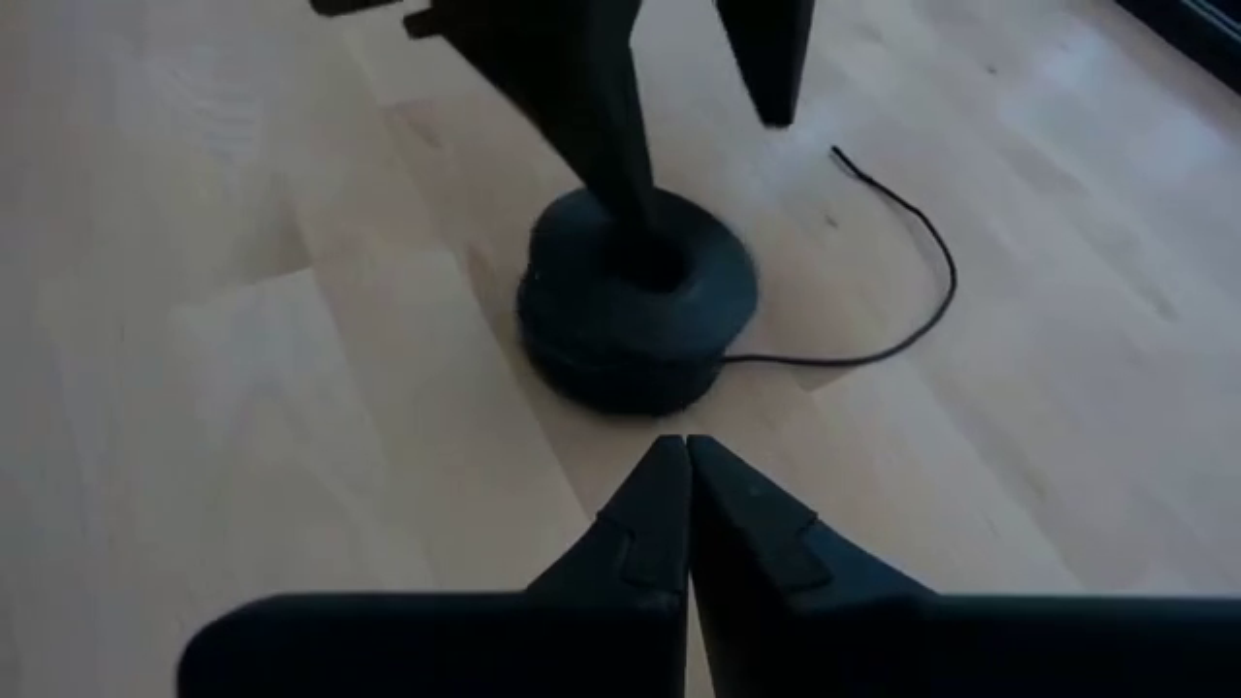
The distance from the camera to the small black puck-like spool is 18 cm.
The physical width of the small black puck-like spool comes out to 6 cm.
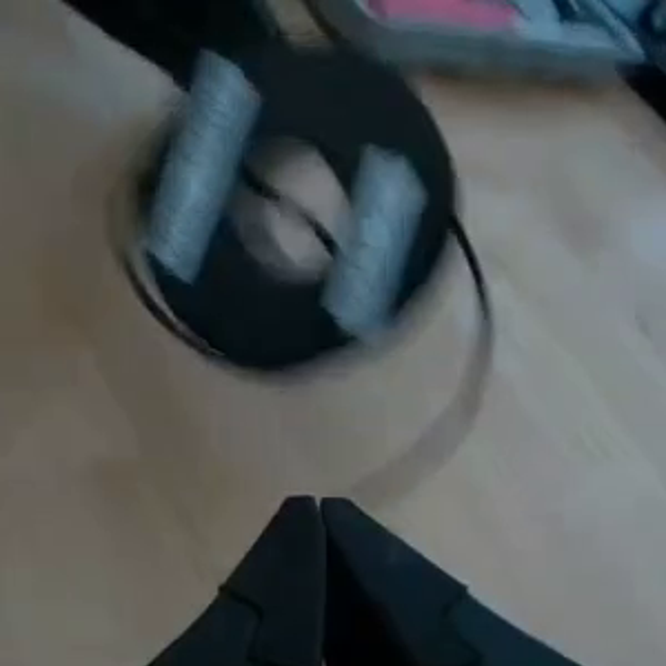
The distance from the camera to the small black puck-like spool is 15 cm.
